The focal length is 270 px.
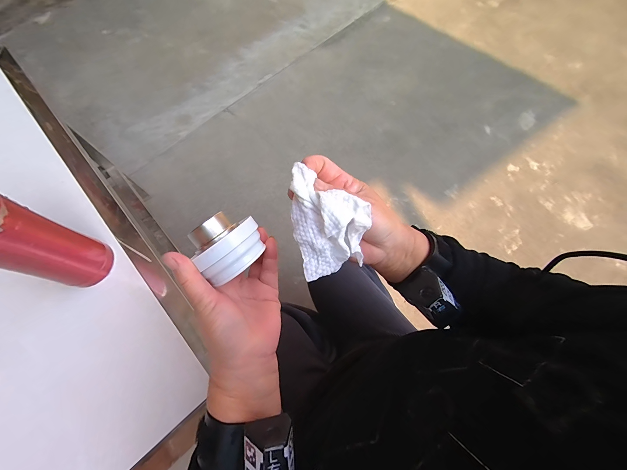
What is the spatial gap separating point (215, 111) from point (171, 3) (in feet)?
2.80

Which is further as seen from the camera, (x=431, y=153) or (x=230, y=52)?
(x=230, y=52)

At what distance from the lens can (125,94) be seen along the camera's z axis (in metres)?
1.21

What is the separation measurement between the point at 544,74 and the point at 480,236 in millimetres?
914

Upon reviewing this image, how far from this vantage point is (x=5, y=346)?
1.174 ft

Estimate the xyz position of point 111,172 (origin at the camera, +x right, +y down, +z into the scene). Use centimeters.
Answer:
(-63.3, -19.5, 85.1)

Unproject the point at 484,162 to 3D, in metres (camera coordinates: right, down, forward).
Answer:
(0.672, -0.286, 1.065)

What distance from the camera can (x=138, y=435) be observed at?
0.33 m

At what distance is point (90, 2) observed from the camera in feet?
4.94

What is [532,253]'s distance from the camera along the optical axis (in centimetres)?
92.7

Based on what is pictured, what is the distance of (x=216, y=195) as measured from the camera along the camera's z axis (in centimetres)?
105.4

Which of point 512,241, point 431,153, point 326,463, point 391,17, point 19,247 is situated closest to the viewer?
point 326,463

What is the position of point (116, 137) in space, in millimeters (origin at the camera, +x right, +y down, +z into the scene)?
(-841, -415, 1156)

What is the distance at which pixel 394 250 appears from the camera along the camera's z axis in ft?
0.86

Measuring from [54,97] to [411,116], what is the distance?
1.70 m

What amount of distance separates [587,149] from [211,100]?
1.58 m

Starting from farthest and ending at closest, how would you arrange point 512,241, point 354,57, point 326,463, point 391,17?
point 391,17 > point 354,57 > point 512,241 > point 326,463

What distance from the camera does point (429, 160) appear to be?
109.7 cm

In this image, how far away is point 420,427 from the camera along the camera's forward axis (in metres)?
0.20

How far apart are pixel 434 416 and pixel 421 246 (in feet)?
0.47

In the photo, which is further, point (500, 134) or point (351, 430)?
point (500, 134)

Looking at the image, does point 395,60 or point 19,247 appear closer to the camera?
point 19,247

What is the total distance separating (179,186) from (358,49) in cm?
106.7
